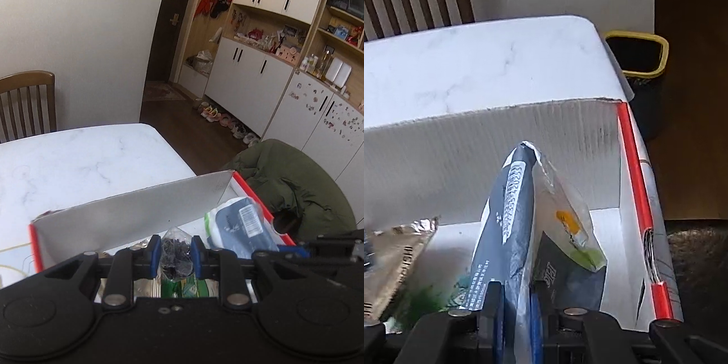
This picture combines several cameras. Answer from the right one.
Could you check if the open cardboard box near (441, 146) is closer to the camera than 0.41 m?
Yes
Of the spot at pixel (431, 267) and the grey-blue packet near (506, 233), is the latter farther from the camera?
No
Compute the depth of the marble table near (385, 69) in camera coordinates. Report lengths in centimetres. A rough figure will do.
Around 51 cm.
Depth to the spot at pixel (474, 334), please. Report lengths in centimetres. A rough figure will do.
I'd estimate 9 cm.
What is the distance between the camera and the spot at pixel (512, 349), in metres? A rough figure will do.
Its depth is about 0.12 m.
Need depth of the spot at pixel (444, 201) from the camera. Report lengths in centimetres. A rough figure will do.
Its depth is about 32 cm.
